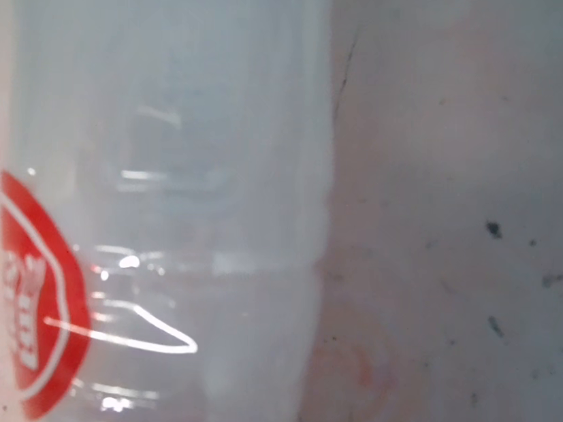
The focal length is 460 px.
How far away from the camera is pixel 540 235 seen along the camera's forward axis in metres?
0.123

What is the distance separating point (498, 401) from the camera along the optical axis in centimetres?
11.7

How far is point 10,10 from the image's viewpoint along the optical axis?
0.113 meters

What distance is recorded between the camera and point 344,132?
0.395ft

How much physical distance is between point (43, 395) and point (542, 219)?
12.2cm

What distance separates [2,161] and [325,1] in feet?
0.286

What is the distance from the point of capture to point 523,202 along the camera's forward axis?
0.124m

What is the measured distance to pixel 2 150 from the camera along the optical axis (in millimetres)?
108

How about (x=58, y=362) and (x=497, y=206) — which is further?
(x=497, y=206)

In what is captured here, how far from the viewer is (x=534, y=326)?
12.0 centimetres

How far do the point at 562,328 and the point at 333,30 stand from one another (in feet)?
0.266

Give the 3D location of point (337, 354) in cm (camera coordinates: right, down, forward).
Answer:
(1.2, 3.2, 11.3)

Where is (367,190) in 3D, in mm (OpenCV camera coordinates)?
(18, -4, 119)

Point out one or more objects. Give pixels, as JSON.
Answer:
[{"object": "white plastic bottle", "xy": [178, 280]}]

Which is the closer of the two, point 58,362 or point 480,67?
point 58,362

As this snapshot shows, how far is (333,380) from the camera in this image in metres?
0.112

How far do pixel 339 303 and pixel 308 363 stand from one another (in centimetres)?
1.5
